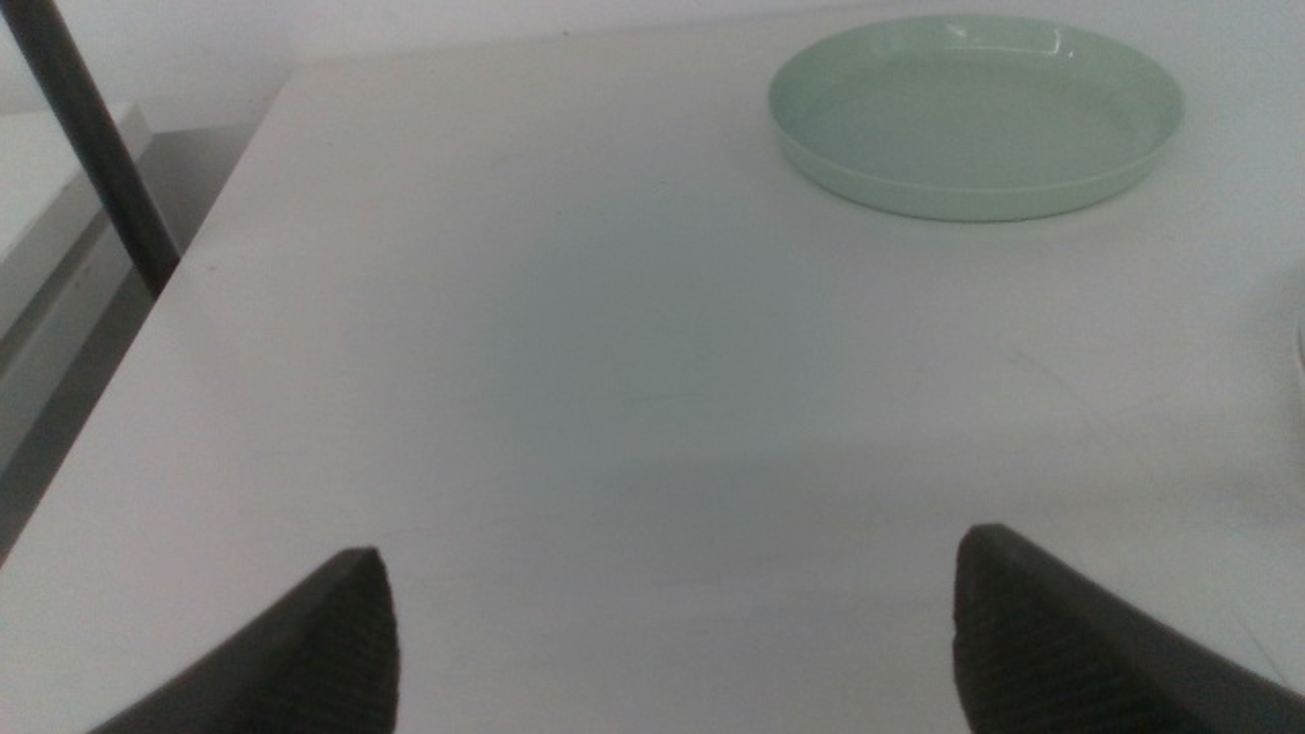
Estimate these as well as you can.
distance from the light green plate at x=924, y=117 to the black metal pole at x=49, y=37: 37.8 centimeters.
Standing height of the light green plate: 1.5 centimeters.
